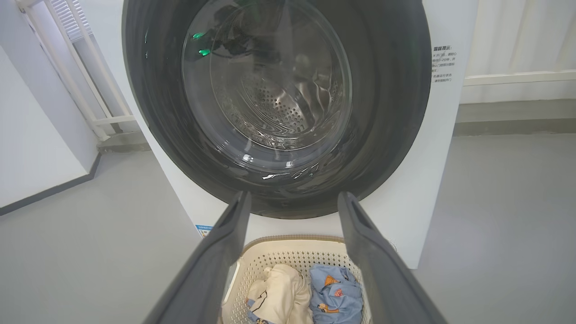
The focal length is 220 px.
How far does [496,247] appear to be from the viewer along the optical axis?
56.4cm

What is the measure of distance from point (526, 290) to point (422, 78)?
0.568 meters

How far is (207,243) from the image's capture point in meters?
0.077

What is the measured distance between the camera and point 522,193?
27.43 inches

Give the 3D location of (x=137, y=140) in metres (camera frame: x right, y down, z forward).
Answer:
(-1.065, -0.284, 1.561)

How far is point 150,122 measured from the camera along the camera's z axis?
0.417m

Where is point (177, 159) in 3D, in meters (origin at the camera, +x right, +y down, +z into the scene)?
(-0.230, -0.044, 0.459)

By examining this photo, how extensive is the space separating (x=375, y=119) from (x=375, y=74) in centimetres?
6.2

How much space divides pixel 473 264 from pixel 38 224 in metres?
1.783

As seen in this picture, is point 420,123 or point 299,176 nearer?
point 420,123

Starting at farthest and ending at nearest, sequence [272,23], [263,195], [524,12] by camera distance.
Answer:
[524,12]
[263,195]
[272,23]

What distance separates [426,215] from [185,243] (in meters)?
0.729

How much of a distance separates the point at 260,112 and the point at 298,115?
0.076 meters

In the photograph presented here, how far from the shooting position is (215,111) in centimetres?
43.7

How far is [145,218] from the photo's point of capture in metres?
0.932

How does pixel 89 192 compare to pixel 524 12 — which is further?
pixel 89 192

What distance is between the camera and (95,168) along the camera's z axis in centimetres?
143.8

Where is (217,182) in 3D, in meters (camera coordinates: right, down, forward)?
(-0.147, 0.004, 0.467)

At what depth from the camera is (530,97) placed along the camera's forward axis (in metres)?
1.097

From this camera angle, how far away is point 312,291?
1.652ft

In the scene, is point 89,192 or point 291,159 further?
point 89,192

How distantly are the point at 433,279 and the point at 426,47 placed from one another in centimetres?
52.5

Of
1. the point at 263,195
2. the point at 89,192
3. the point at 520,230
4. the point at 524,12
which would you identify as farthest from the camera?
the point at 89,192
